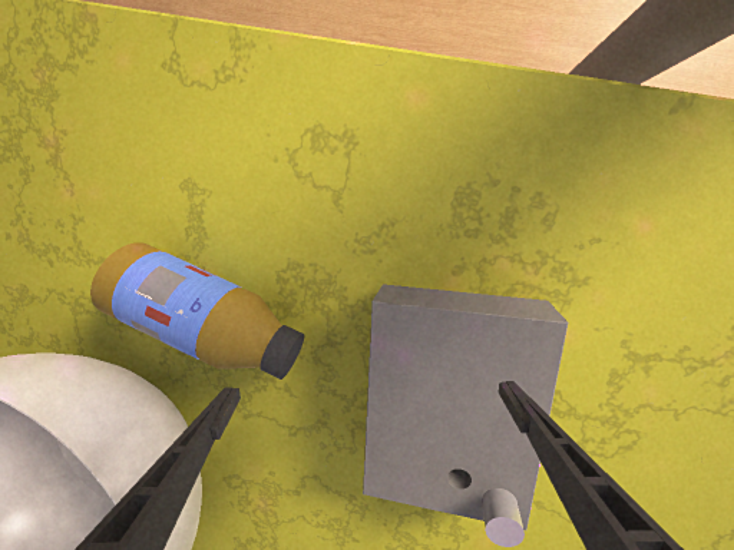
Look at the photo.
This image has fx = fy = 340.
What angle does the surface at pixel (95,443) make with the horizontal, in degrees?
89
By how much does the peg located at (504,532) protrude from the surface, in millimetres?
18
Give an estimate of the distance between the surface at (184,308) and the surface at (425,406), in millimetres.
144
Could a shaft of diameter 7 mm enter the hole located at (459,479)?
Yes
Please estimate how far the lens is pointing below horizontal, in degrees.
72
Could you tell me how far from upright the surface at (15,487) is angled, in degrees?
28
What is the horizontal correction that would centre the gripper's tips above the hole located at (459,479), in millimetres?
98
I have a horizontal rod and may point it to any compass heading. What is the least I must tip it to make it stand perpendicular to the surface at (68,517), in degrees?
36
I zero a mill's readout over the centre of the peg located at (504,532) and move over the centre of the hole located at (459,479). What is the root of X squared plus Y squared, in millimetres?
25
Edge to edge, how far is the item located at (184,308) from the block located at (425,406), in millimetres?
45
